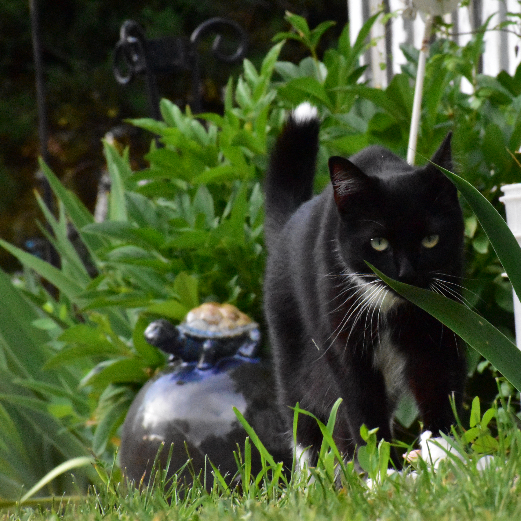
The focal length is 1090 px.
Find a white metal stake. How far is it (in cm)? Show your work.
Pixel: (418, 91)
Edge pixels: (410, 164), (429, 14)
Span in the image = √((429 − 410)² + (164 − 14)²) = 151 px
Real span ≈ 17.8 cm
Distance = focal length × real span / span in the image = 1090 × 17.8 / 151 = 128.5 cm
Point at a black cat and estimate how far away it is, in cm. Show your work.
Pixel: (349, 298)
Edge pixels: (308, 107), (361, 443)
Span in the image = √((361 − 308)² + (443 − 107)²) = 340 px
Real span ≈ 37.9 cm
Distance = focal length × real span / span in the image = 1090 × 37.9 / 340 = 121.5 cm
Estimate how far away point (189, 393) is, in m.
1.417
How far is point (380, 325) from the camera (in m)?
1.201
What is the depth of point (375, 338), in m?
1.202
